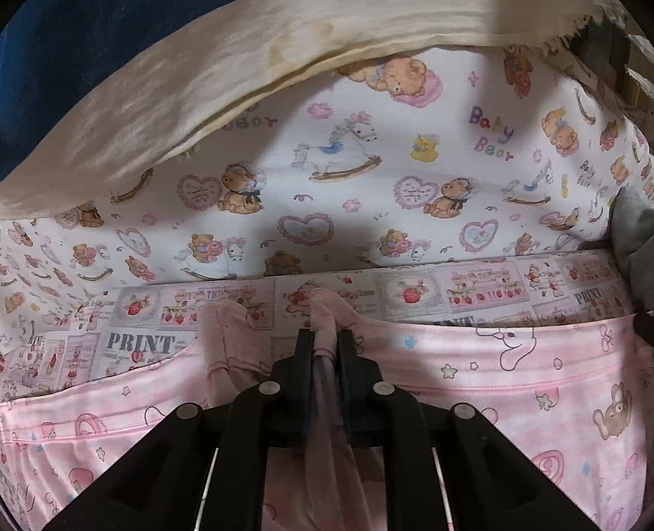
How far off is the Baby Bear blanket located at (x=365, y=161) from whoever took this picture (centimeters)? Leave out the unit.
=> 13.1
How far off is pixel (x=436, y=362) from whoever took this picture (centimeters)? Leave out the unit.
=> 11.9
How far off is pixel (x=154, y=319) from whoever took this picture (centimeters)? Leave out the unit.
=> 13.4
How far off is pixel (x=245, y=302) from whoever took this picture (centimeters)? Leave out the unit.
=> 14.5
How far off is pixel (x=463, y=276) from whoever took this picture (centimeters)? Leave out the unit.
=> 15.9
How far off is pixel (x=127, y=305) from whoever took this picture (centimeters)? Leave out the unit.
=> 13.9
